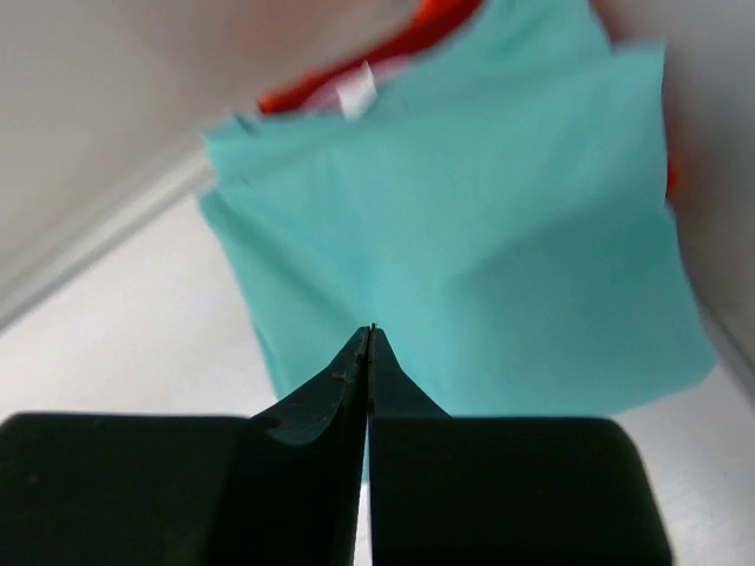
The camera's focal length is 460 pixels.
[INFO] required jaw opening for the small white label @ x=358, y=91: 2.1 centimeters
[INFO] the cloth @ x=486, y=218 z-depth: 22.2 centimeters
